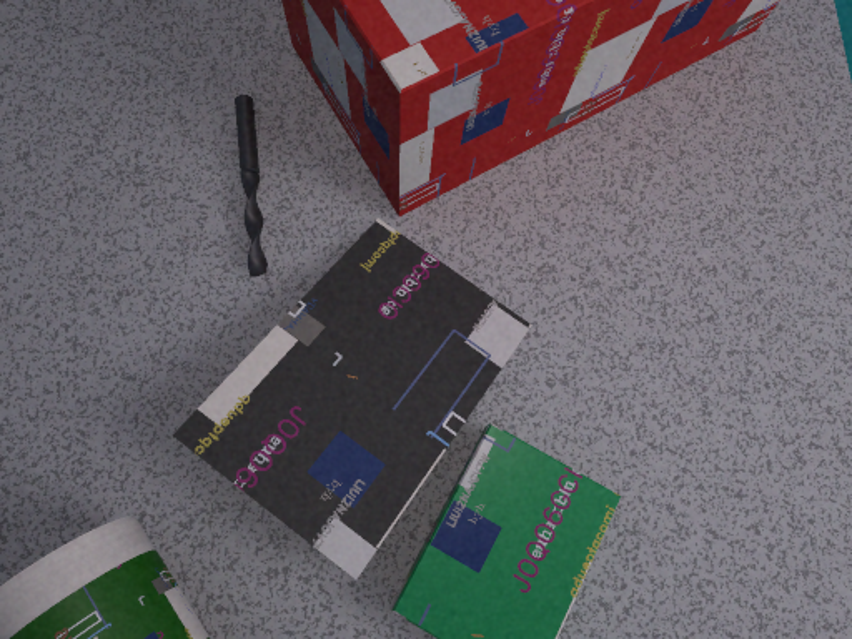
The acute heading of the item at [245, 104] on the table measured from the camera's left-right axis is 82°.
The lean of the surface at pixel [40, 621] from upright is 89°.
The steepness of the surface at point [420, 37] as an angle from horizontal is 0°.
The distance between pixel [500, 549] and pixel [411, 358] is 3 in.
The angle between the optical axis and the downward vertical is 15°.
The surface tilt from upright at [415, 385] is 78°.
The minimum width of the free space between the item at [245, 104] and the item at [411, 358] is 1 in.
